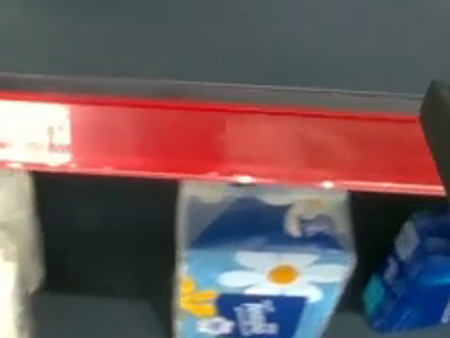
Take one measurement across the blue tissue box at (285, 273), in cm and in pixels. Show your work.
Real size ~ 13.6 cm
Opposite edges: (180, 268), (348, 277)
Size in pixels = sqrt((348 - 180)**2 + (277 - 268)**2) = 168 px
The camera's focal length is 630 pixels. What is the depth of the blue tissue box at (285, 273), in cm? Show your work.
Distance from the camera = focal length * real size / size in pixels = 630 * 13.6 / 168 = 51.0 cm
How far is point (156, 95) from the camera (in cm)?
29.8
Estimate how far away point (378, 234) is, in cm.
66.4
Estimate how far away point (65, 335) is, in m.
0.649
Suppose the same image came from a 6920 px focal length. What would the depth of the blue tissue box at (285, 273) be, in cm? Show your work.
Distance from the camera = focal length * real size / size in pixels = 6920 * 13.6 / 168 = 560.2 cm
